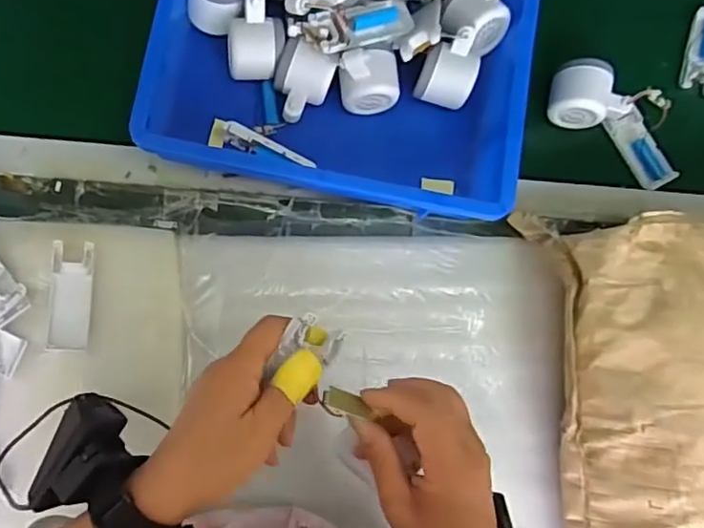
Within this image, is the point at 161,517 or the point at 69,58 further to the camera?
the point at 69,58

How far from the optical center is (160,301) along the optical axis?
0.554 metres

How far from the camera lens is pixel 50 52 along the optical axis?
722mm

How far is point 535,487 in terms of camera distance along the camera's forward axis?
59.3cm

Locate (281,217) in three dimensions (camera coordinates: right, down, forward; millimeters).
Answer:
(-77, -48, 599)

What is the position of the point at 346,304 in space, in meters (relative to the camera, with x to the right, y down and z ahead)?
(-0.009, 0.041, 0.589)

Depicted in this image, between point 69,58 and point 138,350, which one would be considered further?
point 69,58

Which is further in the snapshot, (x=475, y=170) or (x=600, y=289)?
(x=475, y=170)

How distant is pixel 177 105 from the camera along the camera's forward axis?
597 mm

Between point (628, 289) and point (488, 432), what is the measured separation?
0.188 m

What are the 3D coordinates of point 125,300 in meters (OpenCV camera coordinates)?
(-0.226, 0.036, 0.547)

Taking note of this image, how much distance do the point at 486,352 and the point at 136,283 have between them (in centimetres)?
35.9

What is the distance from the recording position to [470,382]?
60.4 cm

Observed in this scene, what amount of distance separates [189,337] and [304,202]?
0.182 meters

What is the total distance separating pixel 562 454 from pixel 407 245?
251mm

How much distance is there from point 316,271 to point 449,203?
0.146 meters

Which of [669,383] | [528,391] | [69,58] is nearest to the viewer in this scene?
[669,383]

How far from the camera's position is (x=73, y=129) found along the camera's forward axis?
30.61 inches

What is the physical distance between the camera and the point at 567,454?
1.901 feet

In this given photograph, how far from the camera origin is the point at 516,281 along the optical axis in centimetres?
61.2

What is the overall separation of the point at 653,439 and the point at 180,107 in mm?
547

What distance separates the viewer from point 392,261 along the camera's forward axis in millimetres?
607

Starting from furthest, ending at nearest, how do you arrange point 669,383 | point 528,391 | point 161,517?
point 528,391
point 669,383
point 161,517
